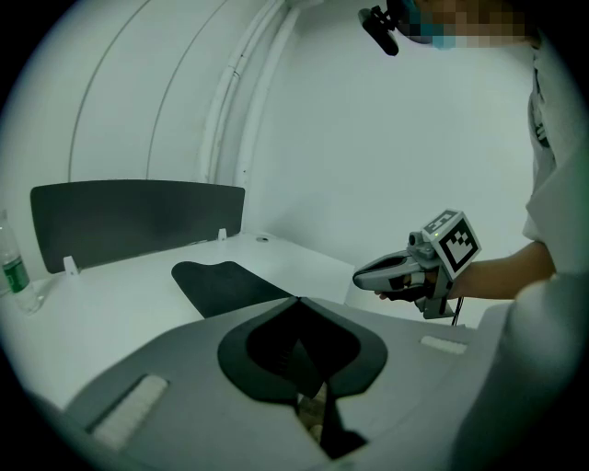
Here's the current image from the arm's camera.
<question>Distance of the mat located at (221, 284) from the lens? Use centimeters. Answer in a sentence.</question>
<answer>The distance between the lens and the mat located at (221, 284) is 33.0 centimetres.</answer>
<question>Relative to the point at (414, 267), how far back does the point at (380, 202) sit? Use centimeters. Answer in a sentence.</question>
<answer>With the point at (414, 267) set to zero depth, the point at (380, 202) sits at 42.1 centimetres.</answer>
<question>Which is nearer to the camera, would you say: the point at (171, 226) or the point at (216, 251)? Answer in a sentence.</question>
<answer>Of the point at (171, 226) and the point at (216, 251), the lower depth value goes to the point at (171, 226).</answer>
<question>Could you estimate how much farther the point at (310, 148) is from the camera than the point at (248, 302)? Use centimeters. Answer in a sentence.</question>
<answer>Depth-wise, the point at (310, 148) exceeds the point at (248, 302) by 36.9 centimetres.</answer>
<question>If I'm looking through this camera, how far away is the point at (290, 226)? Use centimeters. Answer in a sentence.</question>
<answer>From the viewpoint of this photo, the point at (290, 226) is 79.4 centimetres away.</answer>
